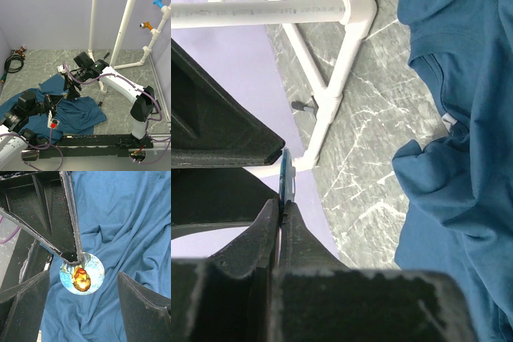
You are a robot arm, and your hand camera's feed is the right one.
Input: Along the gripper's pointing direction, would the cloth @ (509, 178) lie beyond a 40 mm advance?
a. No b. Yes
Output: b
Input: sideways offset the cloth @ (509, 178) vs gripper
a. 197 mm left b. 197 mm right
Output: b
